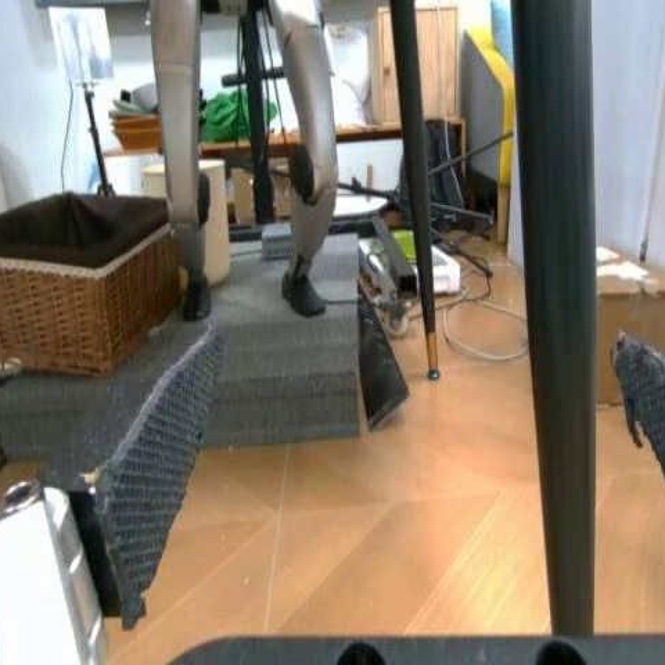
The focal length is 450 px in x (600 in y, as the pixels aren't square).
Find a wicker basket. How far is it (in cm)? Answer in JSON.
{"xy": [61, 279], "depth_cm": 90.1}
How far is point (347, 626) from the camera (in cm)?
61.3
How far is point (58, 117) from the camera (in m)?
2.379
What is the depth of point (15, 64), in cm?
230.0
